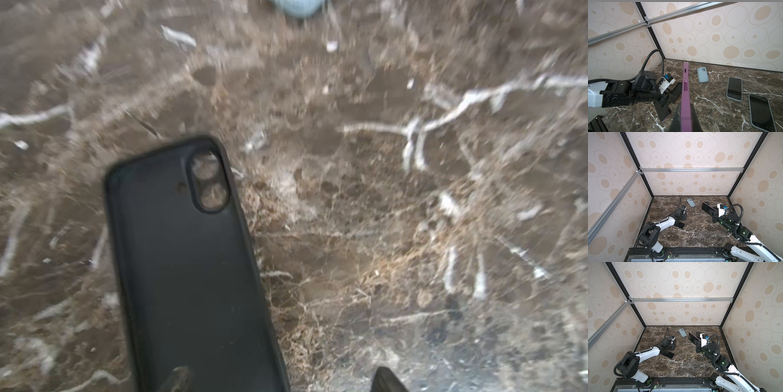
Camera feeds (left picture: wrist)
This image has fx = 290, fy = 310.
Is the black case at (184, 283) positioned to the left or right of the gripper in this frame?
left
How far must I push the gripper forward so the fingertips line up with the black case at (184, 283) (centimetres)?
6.8
